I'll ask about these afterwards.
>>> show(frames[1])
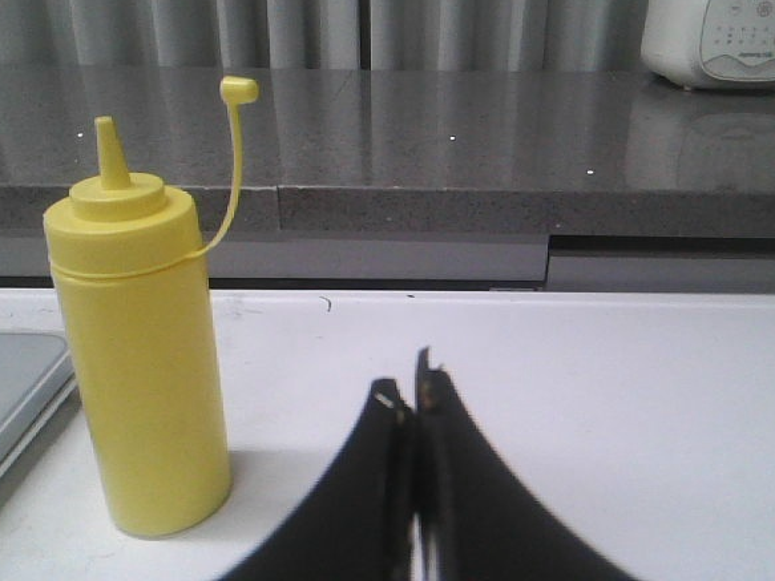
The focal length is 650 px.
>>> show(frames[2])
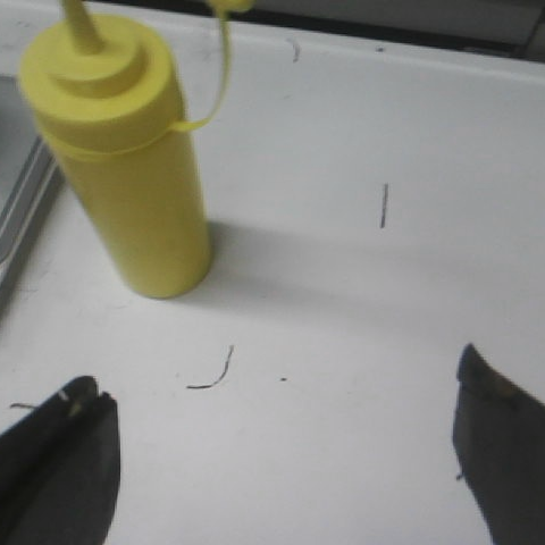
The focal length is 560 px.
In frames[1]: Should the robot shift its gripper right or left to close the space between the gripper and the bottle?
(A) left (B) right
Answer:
A
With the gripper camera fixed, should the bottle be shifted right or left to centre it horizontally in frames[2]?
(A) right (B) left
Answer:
A
